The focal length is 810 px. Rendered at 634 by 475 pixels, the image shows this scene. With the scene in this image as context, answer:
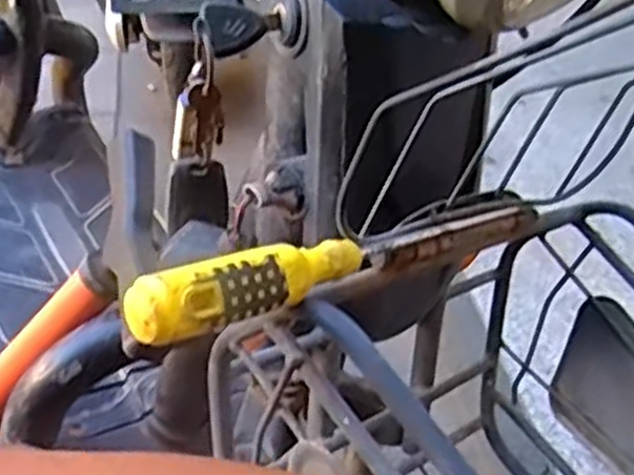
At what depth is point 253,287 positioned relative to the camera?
0.304 metres

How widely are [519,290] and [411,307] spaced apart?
0.670 m

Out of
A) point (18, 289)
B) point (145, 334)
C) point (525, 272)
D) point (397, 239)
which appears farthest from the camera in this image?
point (525, 272)

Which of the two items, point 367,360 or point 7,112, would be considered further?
point 7,112

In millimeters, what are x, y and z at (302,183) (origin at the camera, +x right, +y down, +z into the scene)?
(-8, -28, 425)

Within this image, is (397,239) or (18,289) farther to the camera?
(18,289)

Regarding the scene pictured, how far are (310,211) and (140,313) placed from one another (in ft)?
0.523

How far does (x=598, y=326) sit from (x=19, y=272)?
576 mm

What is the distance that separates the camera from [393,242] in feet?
1.232

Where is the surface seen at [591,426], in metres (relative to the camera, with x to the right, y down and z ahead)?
(0.182, 0.125, 0.529)

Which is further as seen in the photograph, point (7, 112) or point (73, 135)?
point (73, 135)

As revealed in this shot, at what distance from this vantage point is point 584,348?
1.753 feet

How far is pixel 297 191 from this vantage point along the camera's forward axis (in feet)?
1.387

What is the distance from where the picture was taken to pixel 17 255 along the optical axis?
85.4 cm

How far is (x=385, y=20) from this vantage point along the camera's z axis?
0.388 m

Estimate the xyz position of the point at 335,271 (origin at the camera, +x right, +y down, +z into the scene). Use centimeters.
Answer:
(0.8, 1.5, 34.4)

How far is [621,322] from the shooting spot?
0.514m

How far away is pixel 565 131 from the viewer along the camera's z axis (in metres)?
1.512

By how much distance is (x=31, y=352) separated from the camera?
576mm

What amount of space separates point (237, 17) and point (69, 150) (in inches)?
26.00

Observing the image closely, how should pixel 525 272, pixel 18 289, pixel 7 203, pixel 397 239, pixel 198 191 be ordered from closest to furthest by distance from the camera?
pixel 397 239 < pixel 198 191 < pixel 18 289 < pixel 7 203 < pixel 525 272

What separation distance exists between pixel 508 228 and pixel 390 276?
96 mm
